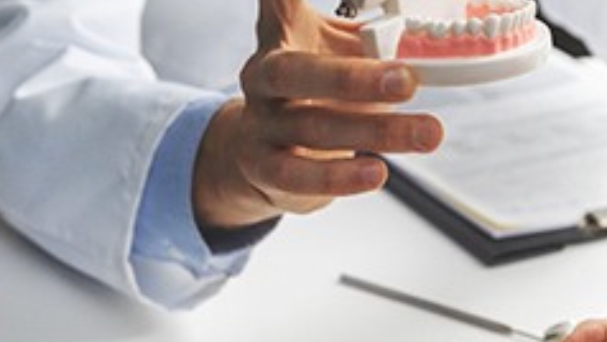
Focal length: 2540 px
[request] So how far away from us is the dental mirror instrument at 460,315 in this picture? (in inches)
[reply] 59.8
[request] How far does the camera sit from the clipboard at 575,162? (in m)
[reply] 1.713
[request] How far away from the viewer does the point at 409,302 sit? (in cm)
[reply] 153.8
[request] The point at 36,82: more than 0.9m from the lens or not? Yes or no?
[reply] yes
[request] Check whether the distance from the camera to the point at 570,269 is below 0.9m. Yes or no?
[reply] no
